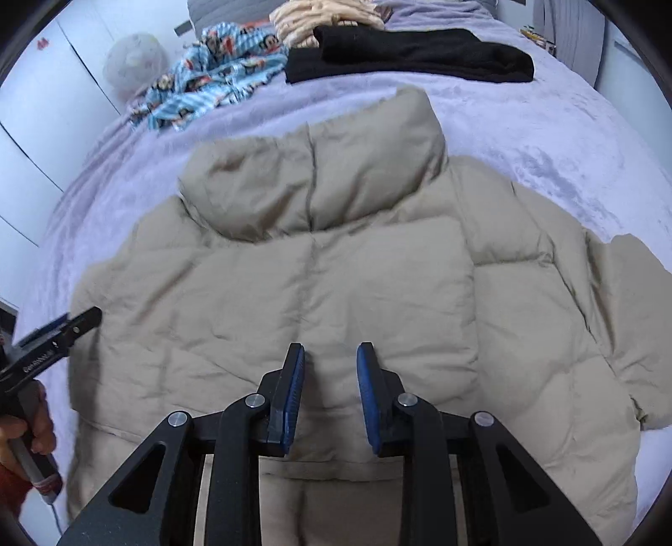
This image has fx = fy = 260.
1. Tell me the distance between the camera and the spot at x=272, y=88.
33.8 cm
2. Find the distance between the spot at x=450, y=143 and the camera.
20.9 cm
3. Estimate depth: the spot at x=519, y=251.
12.8 cm
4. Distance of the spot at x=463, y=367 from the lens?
10.0 cm
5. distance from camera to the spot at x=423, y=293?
11.7 cm
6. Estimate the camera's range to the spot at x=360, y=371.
10.0 cm
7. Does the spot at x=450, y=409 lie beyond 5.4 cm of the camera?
yes
